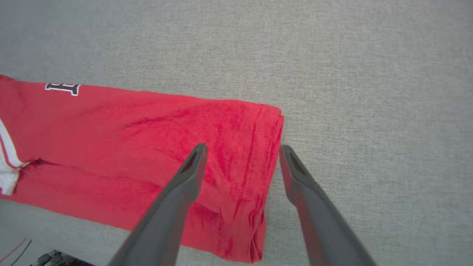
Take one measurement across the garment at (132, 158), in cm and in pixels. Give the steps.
True size ≈ 13.7 cm
Edges: (122, 227), (142, 91)
Size in the image = sqrt((142 - 122)^2 + (227 - 91)^2) = 137 px
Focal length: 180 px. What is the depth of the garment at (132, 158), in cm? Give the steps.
Distance from the camera = focal length * true size / size in the image = 180 * 13.7 / 137 = 18.0 cm
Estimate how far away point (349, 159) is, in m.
0.15
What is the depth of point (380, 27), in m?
0.17
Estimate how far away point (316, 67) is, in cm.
16.6
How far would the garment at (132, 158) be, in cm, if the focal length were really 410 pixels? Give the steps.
Distance from the camera = focal length * true size / size in the image = 410 * 13.7 / 137 = 41.0 cm
